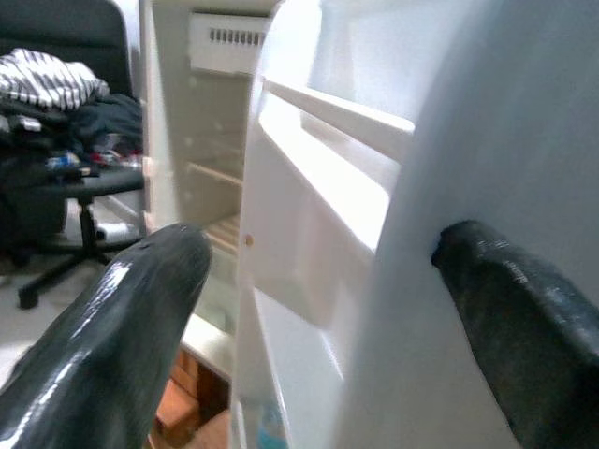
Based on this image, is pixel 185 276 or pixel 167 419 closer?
pixel 185 276

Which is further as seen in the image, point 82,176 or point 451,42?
point 82,176

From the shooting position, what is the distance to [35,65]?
1172 millimetres

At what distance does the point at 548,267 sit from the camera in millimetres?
72

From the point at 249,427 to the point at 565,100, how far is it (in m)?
0.56

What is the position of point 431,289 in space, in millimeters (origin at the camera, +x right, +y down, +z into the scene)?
(37, 20, 104)

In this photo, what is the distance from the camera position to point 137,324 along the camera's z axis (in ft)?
0.21

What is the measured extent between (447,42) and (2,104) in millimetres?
1248

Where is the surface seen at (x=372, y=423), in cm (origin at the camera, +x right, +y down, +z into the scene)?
(2.5, 7.1, 12.9)

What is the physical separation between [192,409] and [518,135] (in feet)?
3.38

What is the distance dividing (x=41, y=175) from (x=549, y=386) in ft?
4.18

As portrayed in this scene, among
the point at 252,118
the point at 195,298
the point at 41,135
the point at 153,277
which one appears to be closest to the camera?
the point at 153,277

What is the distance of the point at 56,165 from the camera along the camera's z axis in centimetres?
108.9

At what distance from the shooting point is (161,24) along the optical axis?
70.5cm

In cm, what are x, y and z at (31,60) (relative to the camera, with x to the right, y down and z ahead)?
(-85.2, -50.6, 119.3)

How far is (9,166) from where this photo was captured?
3.424ft

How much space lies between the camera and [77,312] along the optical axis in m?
0.06

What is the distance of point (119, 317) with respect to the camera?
0.06 m

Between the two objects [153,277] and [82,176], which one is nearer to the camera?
[153,277]

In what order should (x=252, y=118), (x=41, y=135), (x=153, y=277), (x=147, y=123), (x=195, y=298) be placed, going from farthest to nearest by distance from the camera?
(x=41, y=135) → (x=147, y=123) → (x=252, y=118) → (x=195, y=298) → (x=153, y=277)

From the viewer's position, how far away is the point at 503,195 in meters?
0.10

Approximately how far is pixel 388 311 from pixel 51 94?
137.6 centimetres

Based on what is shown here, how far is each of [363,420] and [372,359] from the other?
2.9 centimetres
